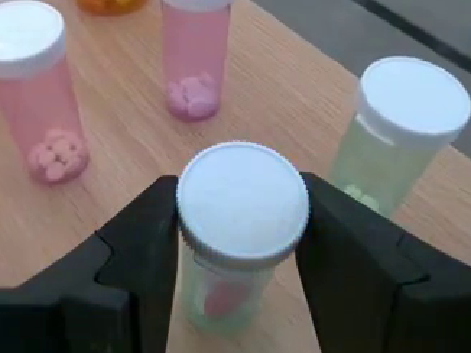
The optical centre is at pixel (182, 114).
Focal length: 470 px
What are the camera-frame x, y, z coordinates of the pale green bottle, in cm? The axes are x right, y down, z forward.
5.0, 0.5, 10.9

